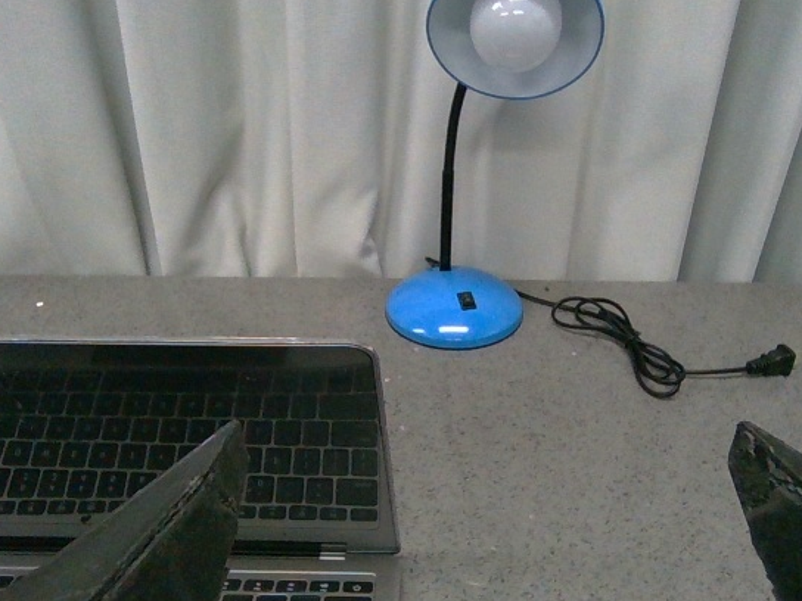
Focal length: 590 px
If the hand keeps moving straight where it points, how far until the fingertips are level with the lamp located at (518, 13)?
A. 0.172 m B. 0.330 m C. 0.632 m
B

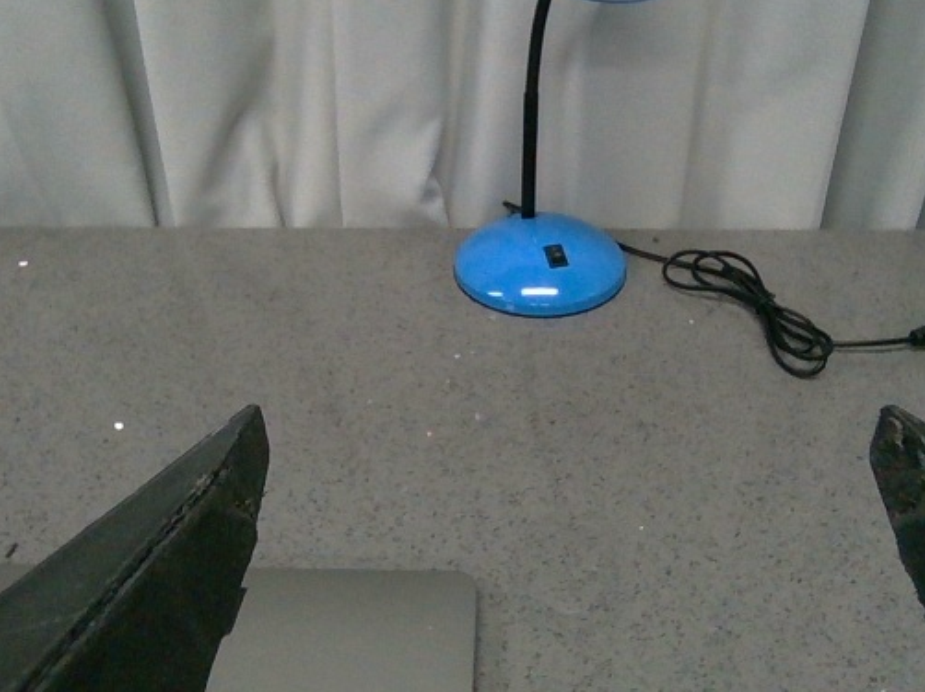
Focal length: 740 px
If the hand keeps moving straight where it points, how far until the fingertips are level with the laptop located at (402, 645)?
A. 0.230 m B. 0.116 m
B

